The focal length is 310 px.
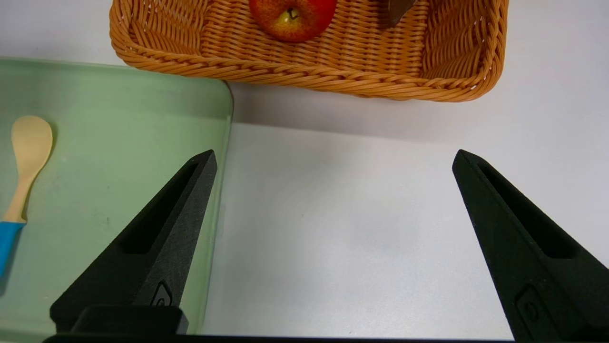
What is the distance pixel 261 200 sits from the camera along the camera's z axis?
29.7 cm

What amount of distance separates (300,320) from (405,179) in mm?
162

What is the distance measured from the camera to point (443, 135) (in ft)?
1.00

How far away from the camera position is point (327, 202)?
11.63 inches

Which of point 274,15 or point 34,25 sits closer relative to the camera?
point 274,15

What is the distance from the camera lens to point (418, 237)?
0.943ft

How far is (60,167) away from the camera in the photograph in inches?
12.08

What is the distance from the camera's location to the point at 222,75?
0.23 metres

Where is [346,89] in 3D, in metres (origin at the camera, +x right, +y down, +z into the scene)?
(0.029, -0.061, 0.226)

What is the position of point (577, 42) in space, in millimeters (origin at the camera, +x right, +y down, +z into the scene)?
(281, -136, 318)

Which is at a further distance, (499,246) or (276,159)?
(276,159)

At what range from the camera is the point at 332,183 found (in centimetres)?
29.8

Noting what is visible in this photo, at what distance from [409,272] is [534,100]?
0.21 meters

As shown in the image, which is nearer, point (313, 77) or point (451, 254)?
point (313, 77)

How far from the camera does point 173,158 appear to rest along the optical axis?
0.30 meters

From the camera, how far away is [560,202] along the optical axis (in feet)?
0.95

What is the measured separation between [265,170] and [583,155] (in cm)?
31.0

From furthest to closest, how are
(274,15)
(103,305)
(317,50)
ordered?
(317,50) > (274,15) > (103,305)

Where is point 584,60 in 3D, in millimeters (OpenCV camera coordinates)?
(285, -116, 314)

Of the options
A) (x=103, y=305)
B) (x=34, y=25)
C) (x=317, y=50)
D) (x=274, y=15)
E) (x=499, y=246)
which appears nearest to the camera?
(x=103, y=305)

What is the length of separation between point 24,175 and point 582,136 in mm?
551

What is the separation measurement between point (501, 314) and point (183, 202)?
0.998 ft

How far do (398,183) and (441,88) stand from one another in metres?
0.10
